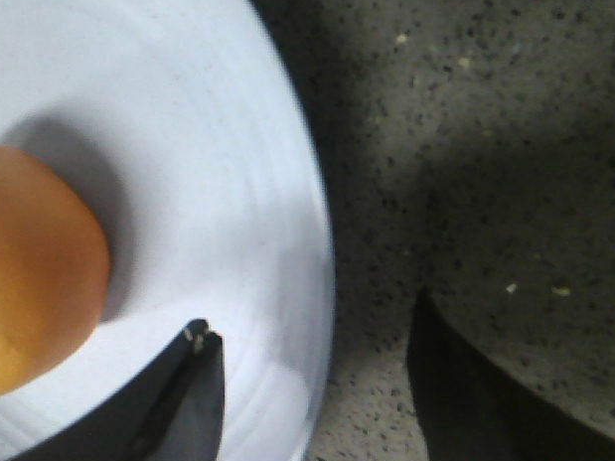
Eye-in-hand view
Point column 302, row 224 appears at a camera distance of 5.0 in.
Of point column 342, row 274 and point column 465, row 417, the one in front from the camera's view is point column 465, row 417.
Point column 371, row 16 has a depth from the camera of 5.0 in.
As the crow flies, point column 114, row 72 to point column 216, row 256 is 2.6 in.
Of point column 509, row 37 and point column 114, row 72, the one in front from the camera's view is point column 509, row 37.
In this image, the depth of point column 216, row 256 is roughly 6.1 in.
